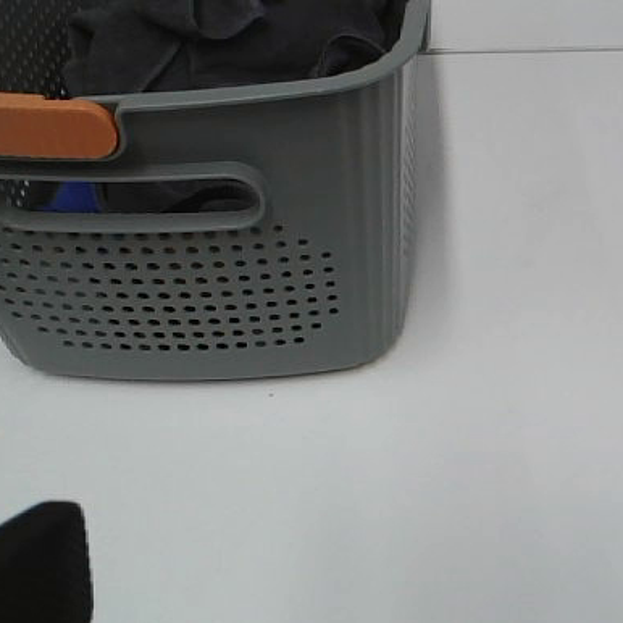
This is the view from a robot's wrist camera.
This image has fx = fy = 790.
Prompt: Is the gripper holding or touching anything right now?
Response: Nothing that can be seen.

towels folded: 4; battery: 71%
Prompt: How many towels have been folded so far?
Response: 4 towels

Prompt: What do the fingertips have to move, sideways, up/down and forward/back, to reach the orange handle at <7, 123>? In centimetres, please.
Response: left: 15.2 centimeters, up: 4.5 centimeters, forward: 21.8 centimeters

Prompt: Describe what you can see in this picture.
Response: A grey plastic basket with small holes in its side stands on a plain white surface, with dark fabric inside it and an orange piece at its rim. A black shape, probably part of the gripper, shows at the lower left edge.

